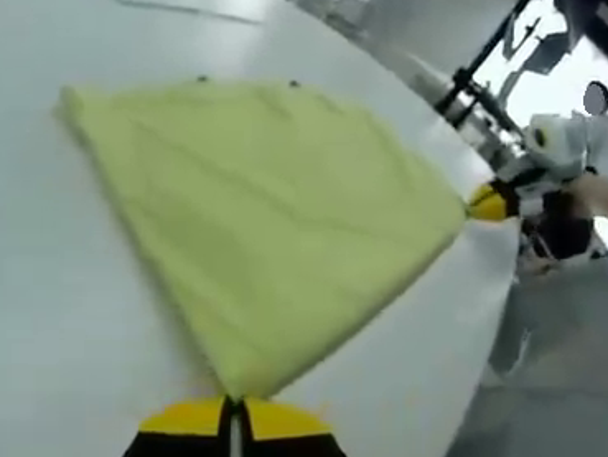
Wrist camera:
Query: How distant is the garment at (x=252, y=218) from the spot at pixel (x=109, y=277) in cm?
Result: 8.2 cm
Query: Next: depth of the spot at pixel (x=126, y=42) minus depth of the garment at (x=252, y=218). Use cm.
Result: 9.2 cm
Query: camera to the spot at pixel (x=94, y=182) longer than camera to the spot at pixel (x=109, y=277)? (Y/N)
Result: Y
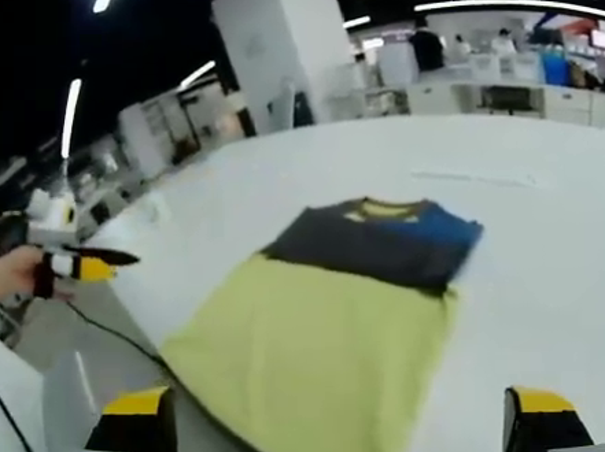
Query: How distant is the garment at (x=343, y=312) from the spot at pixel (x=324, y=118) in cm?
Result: 296.5 cm
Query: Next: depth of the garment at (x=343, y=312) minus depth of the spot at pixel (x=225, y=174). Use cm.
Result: -83.7 cm
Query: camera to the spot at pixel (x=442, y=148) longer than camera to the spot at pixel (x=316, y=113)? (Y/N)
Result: N
